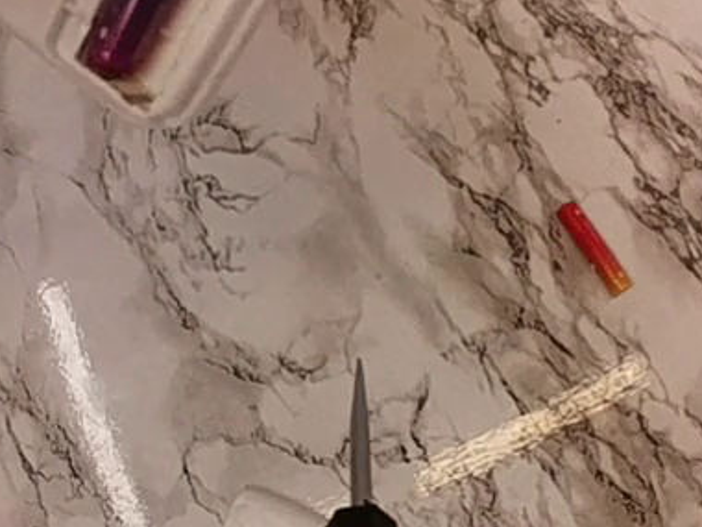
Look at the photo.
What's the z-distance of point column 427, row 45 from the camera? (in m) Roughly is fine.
0.29
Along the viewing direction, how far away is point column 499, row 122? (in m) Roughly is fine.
0.27
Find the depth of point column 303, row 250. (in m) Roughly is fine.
0.26
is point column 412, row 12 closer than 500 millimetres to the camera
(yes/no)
Yes
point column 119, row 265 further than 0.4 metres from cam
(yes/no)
No
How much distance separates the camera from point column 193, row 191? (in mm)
274
